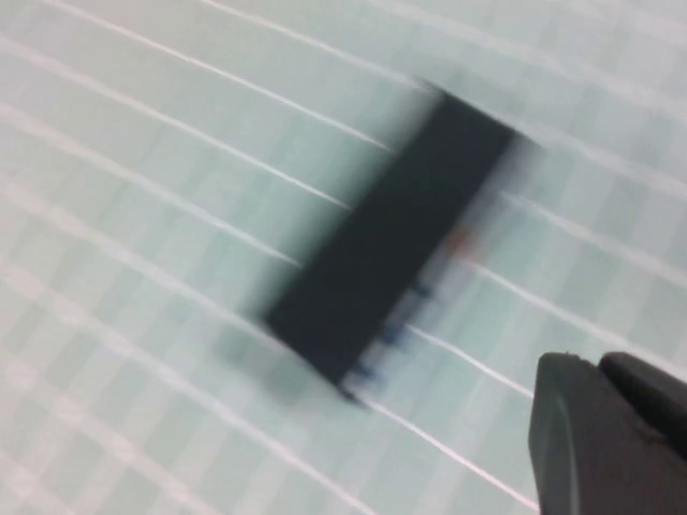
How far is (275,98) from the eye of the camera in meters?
0.423

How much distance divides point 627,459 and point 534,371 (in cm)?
25.8

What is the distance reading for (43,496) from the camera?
36.3 cm

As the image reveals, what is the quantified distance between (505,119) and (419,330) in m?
0.133

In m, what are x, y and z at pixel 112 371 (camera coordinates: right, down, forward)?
(-0.136, 0.063, 0.390)

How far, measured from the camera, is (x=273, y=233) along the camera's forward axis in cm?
39.3

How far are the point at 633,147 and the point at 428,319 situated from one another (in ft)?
0.468

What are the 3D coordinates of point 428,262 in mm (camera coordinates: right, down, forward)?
(44, -2, 323)

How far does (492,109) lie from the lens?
378 millimetres

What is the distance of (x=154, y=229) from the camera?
16.41 inches

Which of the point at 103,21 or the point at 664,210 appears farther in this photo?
the point at 103,21

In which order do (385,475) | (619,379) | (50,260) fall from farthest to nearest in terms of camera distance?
(50,260) > (385,475) > (619,379)

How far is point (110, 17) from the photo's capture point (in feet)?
1.596

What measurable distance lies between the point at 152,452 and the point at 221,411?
4.4 centimetres

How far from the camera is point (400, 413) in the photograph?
1.090ft

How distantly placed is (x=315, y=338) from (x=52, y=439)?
0.175 meters

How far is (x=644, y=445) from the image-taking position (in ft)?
0.260

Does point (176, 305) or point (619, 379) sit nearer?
point (619, 379)

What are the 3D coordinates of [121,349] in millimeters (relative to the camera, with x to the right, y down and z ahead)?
(-132, 50, 394)

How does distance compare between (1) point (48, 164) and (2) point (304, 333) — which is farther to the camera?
(1) point (48, 164)

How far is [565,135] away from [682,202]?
7.0 centimetres

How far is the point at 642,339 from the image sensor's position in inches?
12.40

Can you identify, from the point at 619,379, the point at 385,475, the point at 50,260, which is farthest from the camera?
the point at 50,260
